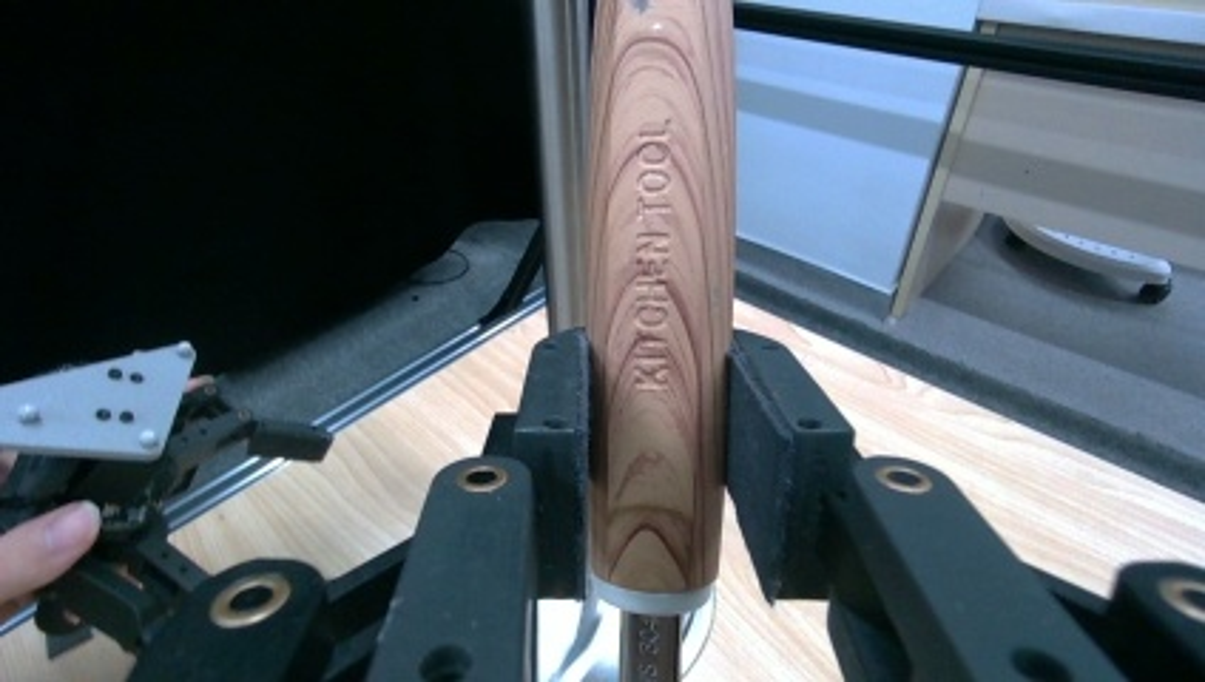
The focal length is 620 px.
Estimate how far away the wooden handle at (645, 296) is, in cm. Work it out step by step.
Physical size ~ 2.3 cm
Edges: (589, 296), (731, 296)
Size in pixels = 731 - 589 = 142 px
Depth = focal length * physical size / size in pixels = 620 * 2.3 / 142 = 10.0 cm
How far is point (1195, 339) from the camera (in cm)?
138.7
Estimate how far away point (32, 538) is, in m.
0.220
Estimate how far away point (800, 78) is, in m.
1.360
